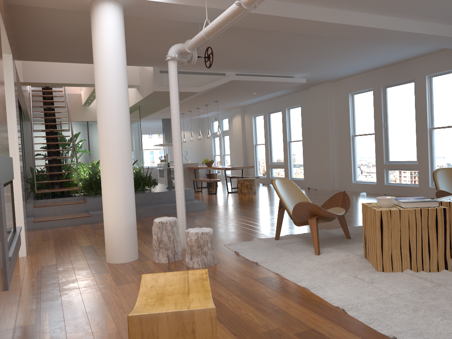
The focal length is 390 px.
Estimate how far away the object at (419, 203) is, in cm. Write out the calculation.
Endpoints: (393, 203), (438, 201)
True span ≈ 37.9 cm
Span in the image = √((438 − 393)² + (203 − 201)²) = 45 px
Depth = focal length × true span ÷ span in the image = 390 × 37.9 ÷ 45 = 328.5 cm
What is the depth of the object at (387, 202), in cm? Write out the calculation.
Endpoints: (376, 198), (395, 198)
True span ≈ 15.6 cm
Span in the image = 395 − 376 = 19 px
Depth = focal length × true span ÷ span in the image = 390 × 15.6 ÷ 19 = 320.2 cm
